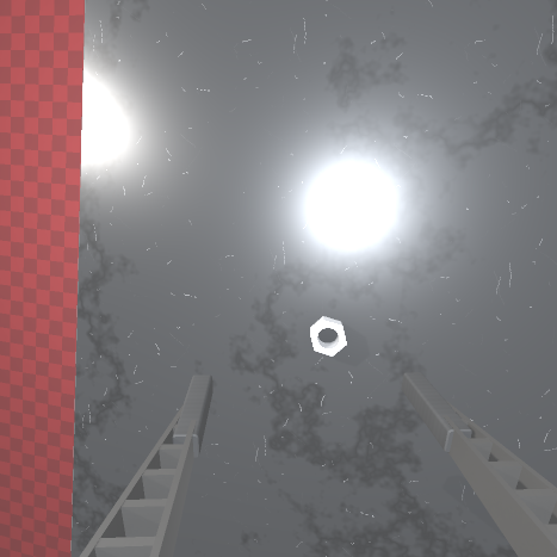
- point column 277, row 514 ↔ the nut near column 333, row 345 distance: 16.6 cm
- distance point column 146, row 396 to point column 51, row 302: 93.3 cm
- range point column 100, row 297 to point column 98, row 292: 0.5 cm
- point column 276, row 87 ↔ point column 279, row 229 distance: 11.0 cm
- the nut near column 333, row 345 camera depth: 24.4 cm
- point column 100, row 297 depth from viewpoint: 27.1 cm
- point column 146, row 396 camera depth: 27.7 cm
